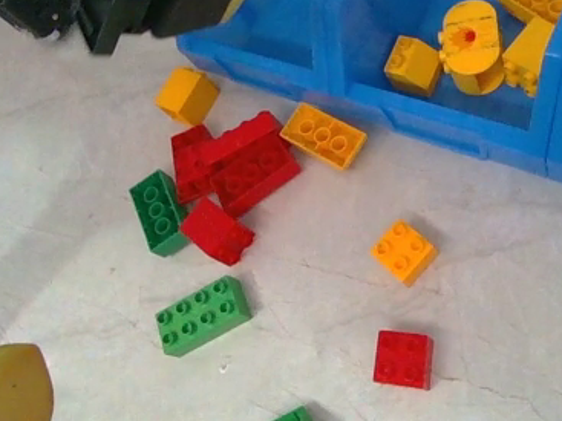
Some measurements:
Measuring x from the photo's centre, increasing to the right, is the red lego at <401, 363>'s horizontal error positive or negative?
=> positive
Suppose the picture is shown in a mirror. Does the red lego at <401, 363> then appear on the right?
=> no
